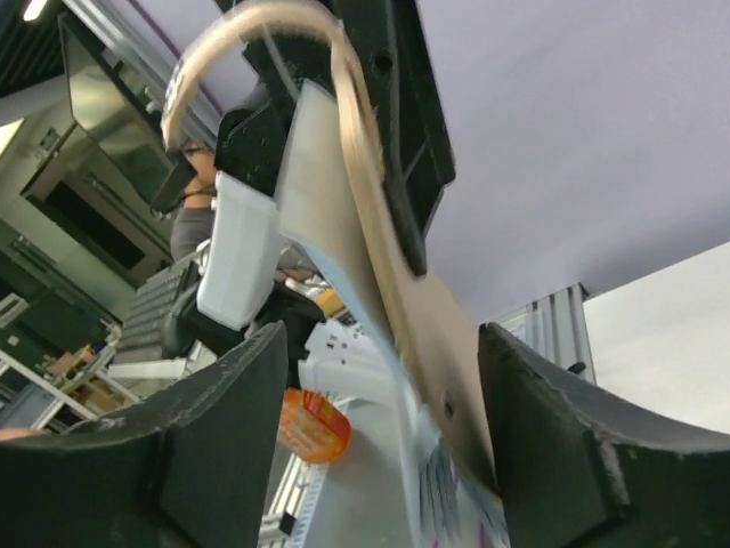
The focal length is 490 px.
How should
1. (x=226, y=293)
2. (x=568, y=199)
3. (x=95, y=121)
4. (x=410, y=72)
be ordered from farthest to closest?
(x=95, y=121), (x=568, y=199), (x=226, y=293), (x=410, y=72)

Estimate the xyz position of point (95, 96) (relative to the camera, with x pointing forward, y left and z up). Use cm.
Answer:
(63.6, 34.1, 22.5)

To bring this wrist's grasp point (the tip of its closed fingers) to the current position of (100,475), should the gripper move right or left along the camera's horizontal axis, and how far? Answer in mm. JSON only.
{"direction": "left", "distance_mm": 34}

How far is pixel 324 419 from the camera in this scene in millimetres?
805

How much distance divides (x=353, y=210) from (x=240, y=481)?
6.4 centimetres

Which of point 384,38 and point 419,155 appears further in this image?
point 419,155

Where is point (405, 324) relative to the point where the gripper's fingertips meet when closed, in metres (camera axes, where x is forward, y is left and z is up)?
(-0.035, -0.004, 0.006)

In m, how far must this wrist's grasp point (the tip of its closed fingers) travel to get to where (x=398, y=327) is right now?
0.04

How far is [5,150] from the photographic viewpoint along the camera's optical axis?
14.725 ft

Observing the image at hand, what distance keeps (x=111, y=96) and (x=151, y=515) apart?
2.099ft

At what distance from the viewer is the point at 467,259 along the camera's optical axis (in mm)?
763

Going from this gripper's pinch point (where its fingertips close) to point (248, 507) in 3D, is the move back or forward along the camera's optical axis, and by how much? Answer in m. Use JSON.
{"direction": "back", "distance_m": 0.039}

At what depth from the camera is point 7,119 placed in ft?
12.90

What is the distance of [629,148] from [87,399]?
15.089ft

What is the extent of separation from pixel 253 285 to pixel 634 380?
43.6 centimetres

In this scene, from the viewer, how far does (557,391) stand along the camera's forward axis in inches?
3.51

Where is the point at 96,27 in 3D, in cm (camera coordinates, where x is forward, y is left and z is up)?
(65.2, 34.8, 31.9)

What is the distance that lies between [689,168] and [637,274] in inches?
6.74

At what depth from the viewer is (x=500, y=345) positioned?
0.12 metres

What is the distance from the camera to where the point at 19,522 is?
0.159 ft

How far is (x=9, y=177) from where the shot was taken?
181.23 inches

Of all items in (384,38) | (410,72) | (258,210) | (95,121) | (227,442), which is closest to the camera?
(227,442)

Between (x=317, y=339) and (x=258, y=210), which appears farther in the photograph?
(x=317, y=339)

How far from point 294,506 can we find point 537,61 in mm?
748

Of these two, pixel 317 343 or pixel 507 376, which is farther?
pixel 317 343

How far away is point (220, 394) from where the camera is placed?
92mm

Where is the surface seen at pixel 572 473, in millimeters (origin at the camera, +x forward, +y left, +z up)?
(75, -32, -31)
